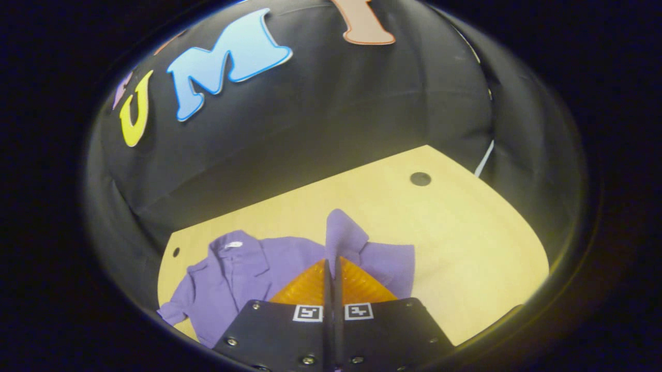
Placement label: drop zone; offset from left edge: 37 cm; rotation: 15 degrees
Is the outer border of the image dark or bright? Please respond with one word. Dark
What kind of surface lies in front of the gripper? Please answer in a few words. A light wood-coloured tabletop
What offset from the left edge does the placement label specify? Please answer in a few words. 37 cm
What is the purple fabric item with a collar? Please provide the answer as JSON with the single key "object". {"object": "shirt"}
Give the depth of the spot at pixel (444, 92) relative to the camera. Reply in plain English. Looks like 33.1 centimetres.
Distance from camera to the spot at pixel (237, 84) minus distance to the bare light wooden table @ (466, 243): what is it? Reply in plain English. It's 7.5 centimetres deeper.
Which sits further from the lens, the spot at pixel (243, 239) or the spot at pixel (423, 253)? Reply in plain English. The spot at pixel (243, 239) is deeper.
